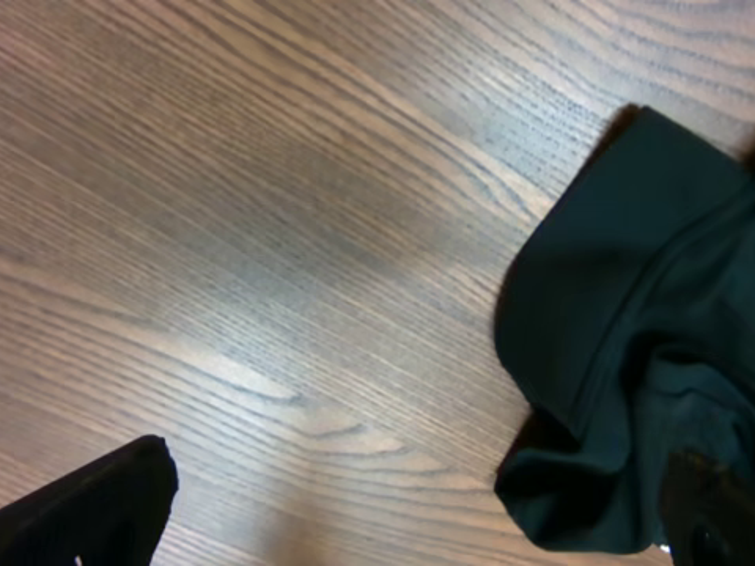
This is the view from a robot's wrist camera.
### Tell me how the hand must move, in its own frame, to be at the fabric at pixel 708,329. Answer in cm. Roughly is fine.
Right by 16 centimeters, down by 7 centimeters, forward by 17 centimeters

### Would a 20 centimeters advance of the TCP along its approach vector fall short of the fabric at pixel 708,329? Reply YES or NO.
NO

